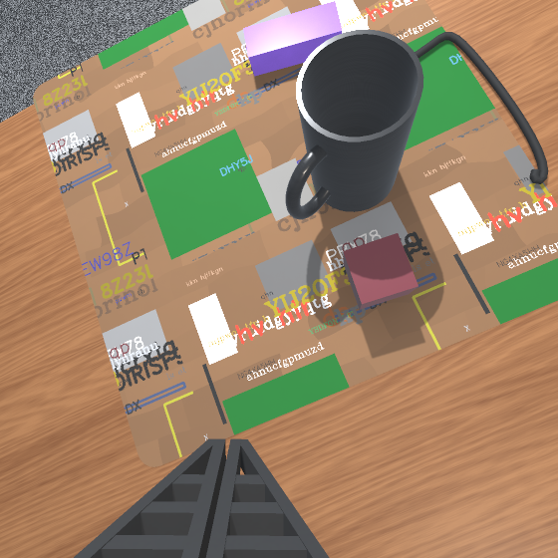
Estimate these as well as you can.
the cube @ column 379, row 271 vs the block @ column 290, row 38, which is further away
The block.

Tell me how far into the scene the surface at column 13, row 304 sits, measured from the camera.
Approximately 35.1 centimetres.

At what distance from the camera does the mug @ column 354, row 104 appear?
Approximately 27.7 centimetres.

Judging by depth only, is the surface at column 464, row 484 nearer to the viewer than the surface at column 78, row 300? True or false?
True.

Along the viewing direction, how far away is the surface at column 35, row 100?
Approximately 38.9 centimetres.

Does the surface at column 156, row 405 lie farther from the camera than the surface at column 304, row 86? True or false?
True.

